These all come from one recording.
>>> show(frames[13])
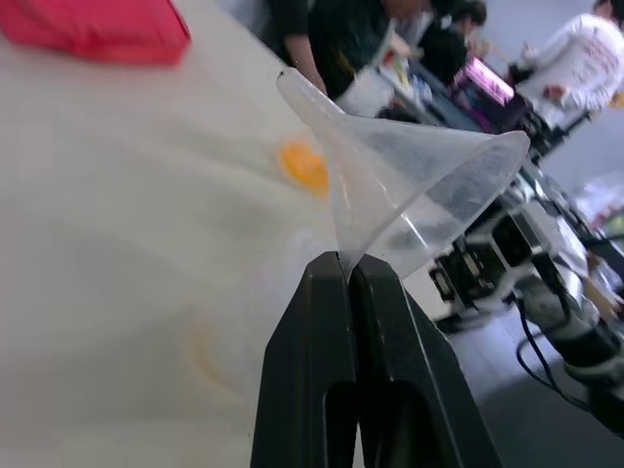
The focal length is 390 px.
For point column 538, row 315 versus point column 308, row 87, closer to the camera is point column 308, row 87.
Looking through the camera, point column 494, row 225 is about 32 centimeters away.
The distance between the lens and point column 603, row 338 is 35 centimeters.
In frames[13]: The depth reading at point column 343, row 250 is 9 centimeters.
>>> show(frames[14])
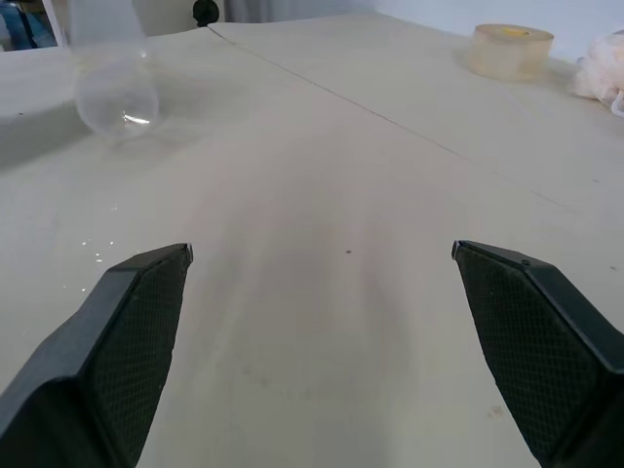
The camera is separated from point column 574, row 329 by 6 centimeters.
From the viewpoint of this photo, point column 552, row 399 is 7 centimeters away.
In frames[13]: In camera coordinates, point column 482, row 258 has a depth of 33 centimeters.
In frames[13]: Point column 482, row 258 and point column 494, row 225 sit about 3 centimeters from each other.
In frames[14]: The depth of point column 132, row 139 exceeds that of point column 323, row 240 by 10 centimeters.
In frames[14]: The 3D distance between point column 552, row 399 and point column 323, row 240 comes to 18 centimeters.
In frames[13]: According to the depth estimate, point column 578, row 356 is 37 centimeters from the camera.
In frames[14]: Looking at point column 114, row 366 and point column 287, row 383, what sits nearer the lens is point column 114, row 366.
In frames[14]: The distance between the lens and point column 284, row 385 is 17 centimeters.
